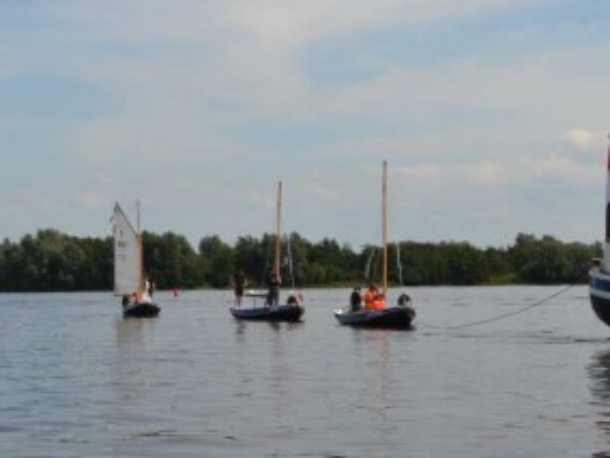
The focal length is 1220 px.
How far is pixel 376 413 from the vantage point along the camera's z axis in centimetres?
2129

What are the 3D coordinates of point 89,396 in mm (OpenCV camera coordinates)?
(-4514, 3515, 25421)

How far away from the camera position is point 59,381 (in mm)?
30043

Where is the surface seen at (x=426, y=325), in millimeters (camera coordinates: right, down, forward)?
(6774, 5413, 67678)

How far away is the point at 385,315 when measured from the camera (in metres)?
59.9

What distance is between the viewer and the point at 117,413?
21600mm

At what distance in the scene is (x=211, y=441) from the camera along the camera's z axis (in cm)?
1725

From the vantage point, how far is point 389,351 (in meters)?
43.1

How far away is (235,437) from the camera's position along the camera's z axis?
17.7 metres

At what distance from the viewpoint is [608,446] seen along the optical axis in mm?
16299

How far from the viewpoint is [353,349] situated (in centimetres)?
4495
